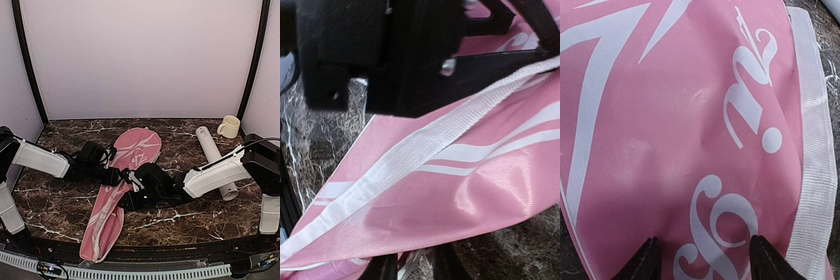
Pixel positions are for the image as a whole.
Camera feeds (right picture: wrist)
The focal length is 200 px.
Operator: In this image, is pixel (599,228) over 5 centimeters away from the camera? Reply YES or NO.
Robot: YES
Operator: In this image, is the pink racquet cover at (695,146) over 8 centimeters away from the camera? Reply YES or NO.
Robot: YES
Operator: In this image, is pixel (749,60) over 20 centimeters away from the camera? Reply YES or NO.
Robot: NO
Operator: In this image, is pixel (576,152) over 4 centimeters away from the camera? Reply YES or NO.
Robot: YES
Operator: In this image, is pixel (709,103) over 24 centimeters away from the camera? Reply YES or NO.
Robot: NO
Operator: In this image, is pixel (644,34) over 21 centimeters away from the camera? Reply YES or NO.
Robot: NO
